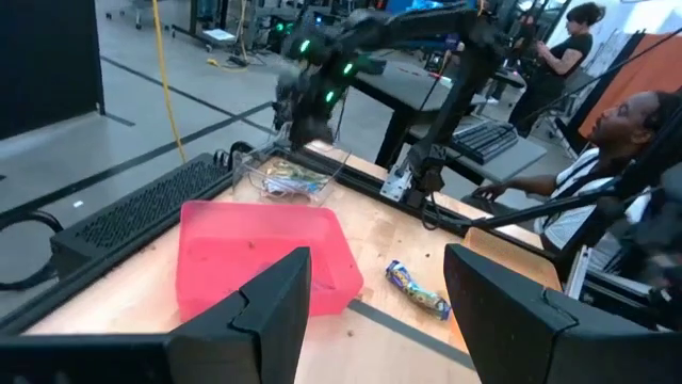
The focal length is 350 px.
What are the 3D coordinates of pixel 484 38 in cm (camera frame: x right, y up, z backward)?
(25.3, 28.1, -61.5)

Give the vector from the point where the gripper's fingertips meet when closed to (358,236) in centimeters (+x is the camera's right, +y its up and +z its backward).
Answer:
(2.1, -6.5, -60.2)

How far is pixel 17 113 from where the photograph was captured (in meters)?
1.887

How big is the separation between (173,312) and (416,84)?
4.009 ft

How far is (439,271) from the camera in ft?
2.264

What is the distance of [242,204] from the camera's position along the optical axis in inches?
22.24

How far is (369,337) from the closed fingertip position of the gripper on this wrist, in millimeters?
449

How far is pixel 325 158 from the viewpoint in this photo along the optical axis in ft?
2.961

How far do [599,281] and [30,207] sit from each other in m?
2.221

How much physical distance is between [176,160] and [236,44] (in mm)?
2925

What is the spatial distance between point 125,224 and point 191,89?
2702 millimetres

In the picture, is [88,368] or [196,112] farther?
[196,112]

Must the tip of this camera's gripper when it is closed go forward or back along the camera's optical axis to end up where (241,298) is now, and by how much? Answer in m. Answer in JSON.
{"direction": "back", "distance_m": 0.039}

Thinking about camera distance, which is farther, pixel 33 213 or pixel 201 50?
pixel 201 50

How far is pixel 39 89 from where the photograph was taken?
6.406 ft

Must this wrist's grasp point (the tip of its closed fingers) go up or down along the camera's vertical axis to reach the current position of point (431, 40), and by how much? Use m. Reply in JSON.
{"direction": "up", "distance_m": 0.293}

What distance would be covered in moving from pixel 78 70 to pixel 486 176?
2469 mm

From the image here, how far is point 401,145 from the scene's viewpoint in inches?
47.84

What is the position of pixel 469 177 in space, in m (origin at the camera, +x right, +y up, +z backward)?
(0.398, 0.056, -1.090)

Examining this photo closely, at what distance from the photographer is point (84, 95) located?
2249mm

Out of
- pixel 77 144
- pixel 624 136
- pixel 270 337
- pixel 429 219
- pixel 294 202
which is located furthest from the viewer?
pixel 77 144

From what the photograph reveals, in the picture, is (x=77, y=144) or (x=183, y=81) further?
(x=183, y=81)

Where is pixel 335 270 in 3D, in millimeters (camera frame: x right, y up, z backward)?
(-15, -128, -591)

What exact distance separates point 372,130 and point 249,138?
1298 millimetres

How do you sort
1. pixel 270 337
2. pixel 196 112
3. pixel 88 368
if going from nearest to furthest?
pixel 88 368, pixel 270 337, pixel 196 112

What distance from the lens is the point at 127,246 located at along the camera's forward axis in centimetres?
50.0

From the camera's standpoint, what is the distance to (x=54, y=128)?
84.06 inches
